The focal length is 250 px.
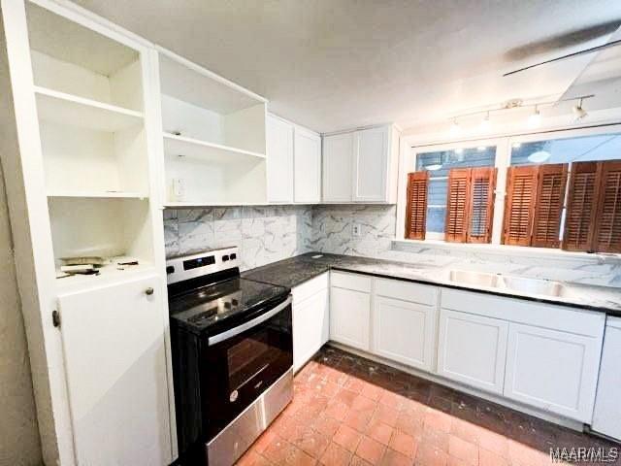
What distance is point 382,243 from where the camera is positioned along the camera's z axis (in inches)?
107

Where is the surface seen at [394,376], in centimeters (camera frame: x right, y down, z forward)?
(71, 121, 214)

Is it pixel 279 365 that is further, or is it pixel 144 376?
pixel 279 365

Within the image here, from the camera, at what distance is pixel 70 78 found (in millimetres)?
1210

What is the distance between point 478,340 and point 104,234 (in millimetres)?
2464

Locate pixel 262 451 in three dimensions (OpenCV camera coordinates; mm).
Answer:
(-283, 1289, 1490)

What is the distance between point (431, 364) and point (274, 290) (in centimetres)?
140

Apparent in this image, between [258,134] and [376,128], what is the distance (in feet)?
3.87

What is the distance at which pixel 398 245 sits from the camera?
8.68ft

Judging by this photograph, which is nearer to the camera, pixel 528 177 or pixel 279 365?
pixel 279 365

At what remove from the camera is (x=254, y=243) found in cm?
233

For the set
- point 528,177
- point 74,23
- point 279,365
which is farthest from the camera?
point 528,177

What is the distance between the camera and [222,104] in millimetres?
1770

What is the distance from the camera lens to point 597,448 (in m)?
1.50

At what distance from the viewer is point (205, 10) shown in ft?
3.15

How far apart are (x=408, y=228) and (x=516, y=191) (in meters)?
0.94

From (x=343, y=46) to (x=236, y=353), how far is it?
166cm

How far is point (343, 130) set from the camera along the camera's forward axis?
2551 millimetres

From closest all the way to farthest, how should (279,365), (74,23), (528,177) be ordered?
(74,23) < (279,365) < (528,177)

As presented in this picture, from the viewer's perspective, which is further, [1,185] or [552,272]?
[552,272]

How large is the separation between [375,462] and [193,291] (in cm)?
147

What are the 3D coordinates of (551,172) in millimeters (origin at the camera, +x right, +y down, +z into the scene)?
(1922, -484, 2018)

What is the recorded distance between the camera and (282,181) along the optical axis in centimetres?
220
